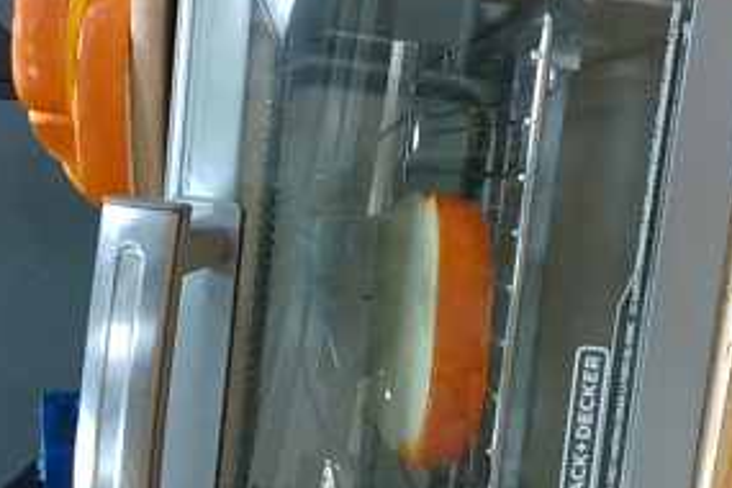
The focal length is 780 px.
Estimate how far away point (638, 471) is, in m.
0.263
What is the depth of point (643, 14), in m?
0.245
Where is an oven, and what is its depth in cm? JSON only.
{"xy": [630, 193], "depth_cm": 25.4}
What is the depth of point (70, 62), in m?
0.295
